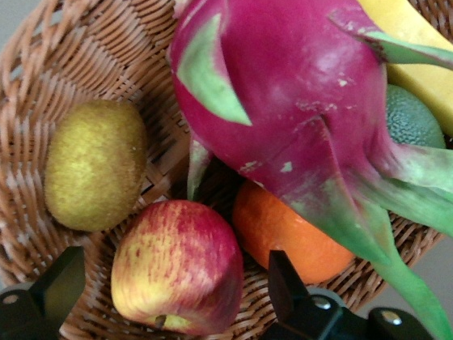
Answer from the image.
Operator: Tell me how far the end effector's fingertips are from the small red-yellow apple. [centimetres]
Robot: 1.9
